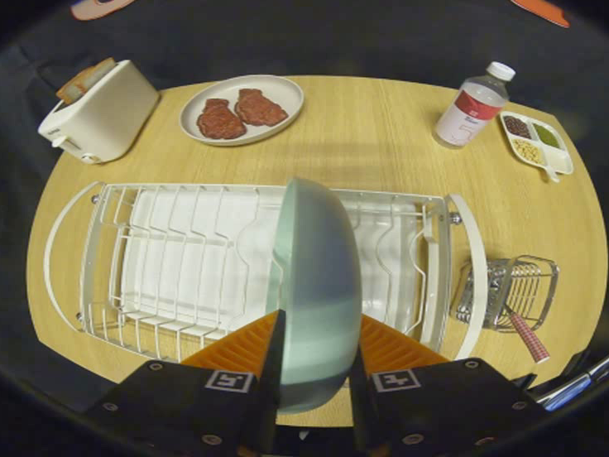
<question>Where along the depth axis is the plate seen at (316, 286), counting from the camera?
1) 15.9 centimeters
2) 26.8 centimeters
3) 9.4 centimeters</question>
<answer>3</answer>
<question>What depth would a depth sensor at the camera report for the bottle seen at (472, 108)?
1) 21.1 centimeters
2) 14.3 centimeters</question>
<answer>1</answer>
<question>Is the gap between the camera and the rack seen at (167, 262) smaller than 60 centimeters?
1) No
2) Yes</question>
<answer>2</answer>
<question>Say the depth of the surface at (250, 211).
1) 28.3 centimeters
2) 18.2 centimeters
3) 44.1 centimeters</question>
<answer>1</answer>
